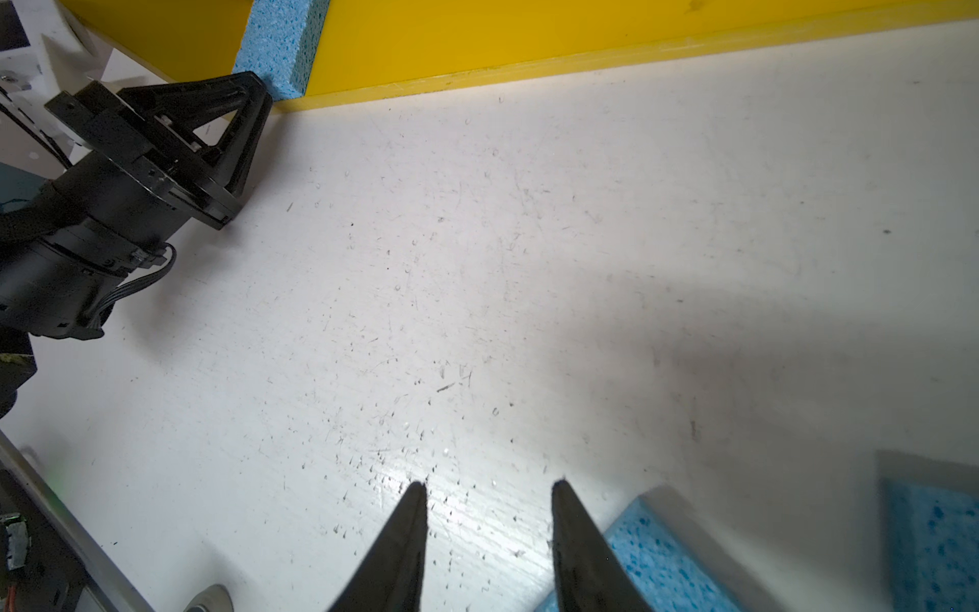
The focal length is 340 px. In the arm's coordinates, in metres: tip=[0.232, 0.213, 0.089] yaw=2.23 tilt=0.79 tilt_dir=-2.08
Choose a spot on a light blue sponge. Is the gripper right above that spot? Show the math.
Light blue sponge: at (283, 30)
Spot straight below the gripper: (544, 451)
Error right in the picture ≈ -0.187 m
Error up in the picture ≈ 0.283 m
Picture right, in the arm's axes = (cos(yaw), sin(yaw)) = (cos(2.23), sin(2.23)) = (-0.612, 0.790)
Picture up, in the arm's axes = (-sin(yaw), cos(yaw)) = (-0.790, -0.612)
Move = error right * picture right + error up * picture up = -0.187 * (-0.612, 0.790) + 0.283 * (-0.790, -0.612) = (-0.109, -0.321) m
Target = tip + move = (0.232, 0.213) + (-0.109, -0.321) = (0.123, -0.108) m
Length of the move = sqrt((-0.109)^2 + (-0.321)^2) = 0.339 m
Lined up (within 0.02 m)? 0.339 >= 0.02, so no
